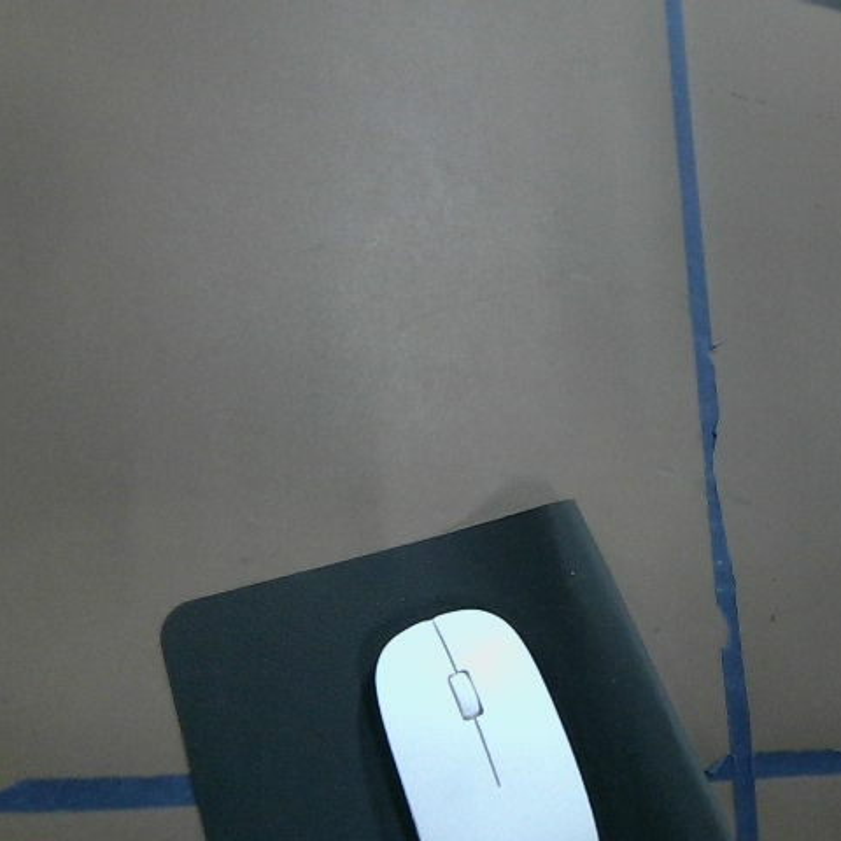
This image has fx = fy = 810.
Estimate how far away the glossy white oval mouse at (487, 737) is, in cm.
27.0
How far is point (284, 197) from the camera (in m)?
0.331
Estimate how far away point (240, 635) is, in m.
0.278
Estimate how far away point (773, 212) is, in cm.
40.9
